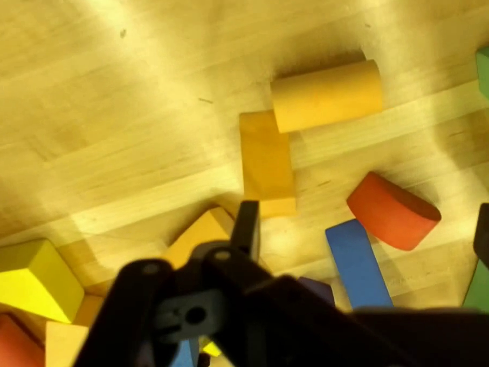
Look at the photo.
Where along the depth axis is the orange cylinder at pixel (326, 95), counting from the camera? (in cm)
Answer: 26.6 centimetres
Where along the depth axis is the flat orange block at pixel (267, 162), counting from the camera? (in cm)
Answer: 29.4 centimetres
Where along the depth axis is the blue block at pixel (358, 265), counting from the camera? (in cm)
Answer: 36.5 centimetres
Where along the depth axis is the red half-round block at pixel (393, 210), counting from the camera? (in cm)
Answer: 32.0 centimetres
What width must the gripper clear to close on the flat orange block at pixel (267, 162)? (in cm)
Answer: 3.7 centimetres
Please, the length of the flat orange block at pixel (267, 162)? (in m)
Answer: 0.081 metres
